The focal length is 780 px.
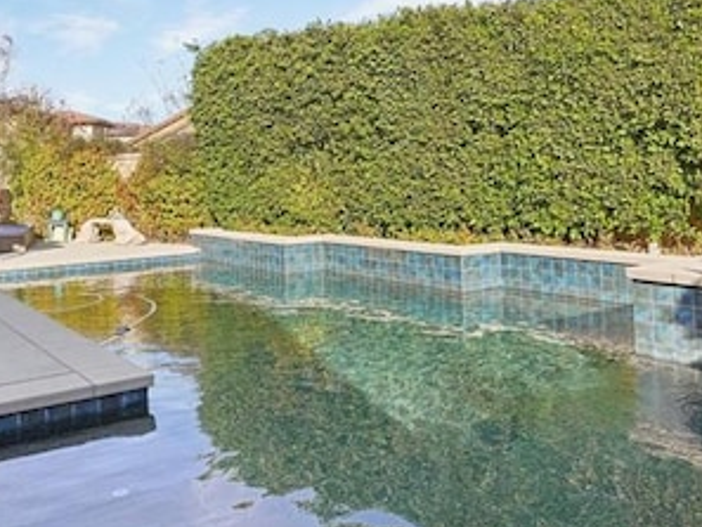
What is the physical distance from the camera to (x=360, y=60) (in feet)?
48.8

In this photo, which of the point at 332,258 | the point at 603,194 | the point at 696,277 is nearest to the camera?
the point at 696,277

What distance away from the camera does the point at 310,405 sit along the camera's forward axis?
664cm

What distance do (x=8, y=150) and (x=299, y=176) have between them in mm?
10140

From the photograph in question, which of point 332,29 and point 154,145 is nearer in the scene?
point 332,29

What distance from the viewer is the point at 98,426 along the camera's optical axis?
6.08m

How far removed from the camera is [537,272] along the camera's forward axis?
39.7ft

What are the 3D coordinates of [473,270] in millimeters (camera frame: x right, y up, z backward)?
(1897, -83, -12323)

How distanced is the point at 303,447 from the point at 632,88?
8334 mm

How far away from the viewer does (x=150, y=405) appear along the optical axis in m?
6.59

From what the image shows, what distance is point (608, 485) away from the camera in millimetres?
5031

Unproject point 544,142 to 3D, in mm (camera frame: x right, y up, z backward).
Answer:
(3094, 1959, -12548)

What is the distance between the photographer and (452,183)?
45.4 feet

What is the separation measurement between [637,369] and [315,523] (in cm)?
427

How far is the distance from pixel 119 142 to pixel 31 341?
1527 cm

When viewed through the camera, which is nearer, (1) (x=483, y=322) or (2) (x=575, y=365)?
(2) (x=575, y=365)

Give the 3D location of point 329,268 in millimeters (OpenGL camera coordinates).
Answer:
(-427, -62, -14809)

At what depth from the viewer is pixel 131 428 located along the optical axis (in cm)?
608

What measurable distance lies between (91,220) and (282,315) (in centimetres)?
1121

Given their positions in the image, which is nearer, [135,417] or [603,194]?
[135,417]

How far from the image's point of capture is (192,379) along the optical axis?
7490mm

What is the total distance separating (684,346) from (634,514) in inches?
144

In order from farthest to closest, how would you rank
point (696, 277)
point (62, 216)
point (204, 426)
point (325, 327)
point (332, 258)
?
point (62, 216) > point (332, 258) > point (325, 327) > point (696, 277) > point (204, 426)
